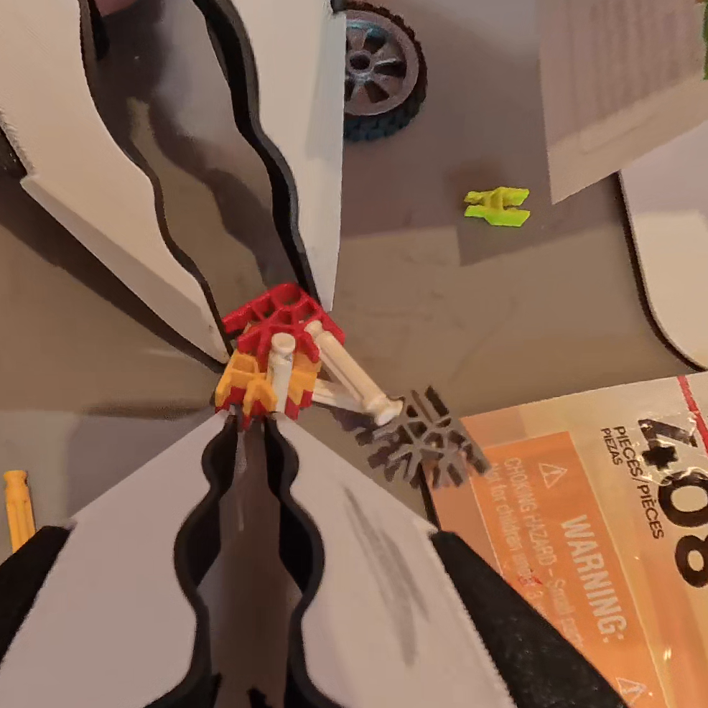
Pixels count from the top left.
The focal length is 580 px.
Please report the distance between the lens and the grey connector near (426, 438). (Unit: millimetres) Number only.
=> 168
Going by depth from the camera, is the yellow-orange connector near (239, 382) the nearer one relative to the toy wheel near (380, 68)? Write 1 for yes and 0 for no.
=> 1
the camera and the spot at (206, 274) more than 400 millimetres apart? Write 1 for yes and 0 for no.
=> 0
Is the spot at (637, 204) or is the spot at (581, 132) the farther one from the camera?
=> spot at (637, 204)
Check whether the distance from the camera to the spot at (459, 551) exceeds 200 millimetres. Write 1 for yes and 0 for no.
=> 0
